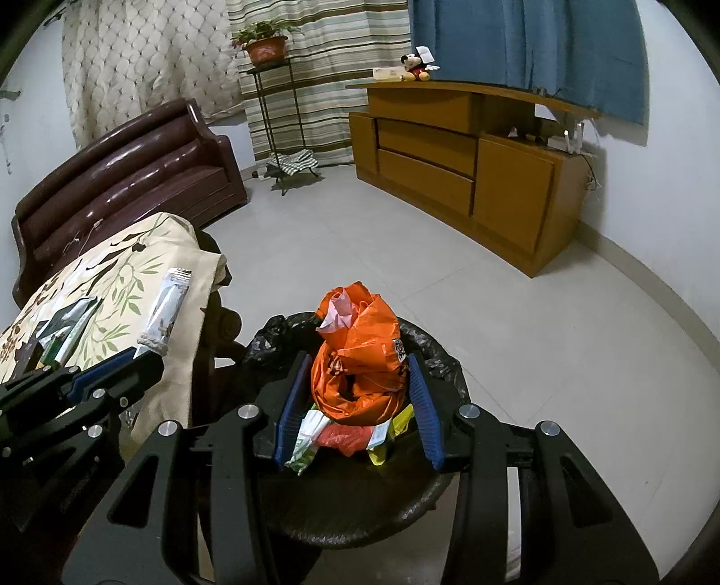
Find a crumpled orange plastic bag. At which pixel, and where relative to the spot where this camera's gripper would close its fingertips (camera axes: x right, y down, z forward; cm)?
[360,360], offset (-0.1, -1.0, -2.7)

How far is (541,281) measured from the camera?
3.102ft

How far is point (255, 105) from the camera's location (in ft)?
5.69

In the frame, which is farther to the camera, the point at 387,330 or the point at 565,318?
the point at 565,318

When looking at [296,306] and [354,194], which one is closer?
[296,306]

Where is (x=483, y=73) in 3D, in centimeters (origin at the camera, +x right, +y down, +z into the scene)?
(65.9, -116.8, 103.5)

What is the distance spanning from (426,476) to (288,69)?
2183 mm

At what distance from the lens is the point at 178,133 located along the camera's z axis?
1562 millimetres

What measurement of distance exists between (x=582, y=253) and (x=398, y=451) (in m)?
1.36

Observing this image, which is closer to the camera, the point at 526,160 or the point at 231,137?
the point at 526,160

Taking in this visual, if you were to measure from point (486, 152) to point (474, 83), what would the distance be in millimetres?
673

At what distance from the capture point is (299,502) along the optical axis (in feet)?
0.63

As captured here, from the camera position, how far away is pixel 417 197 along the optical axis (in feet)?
4.55

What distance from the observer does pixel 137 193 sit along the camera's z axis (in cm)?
143.0

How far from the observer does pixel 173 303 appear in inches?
5.35

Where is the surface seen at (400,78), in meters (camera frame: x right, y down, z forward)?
(0.205, -1.087, 1.107)

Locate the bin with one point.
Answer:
(432, 360)

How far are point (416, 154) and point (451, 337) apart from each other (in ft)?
2.91

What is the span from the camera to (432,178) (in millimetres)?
1189
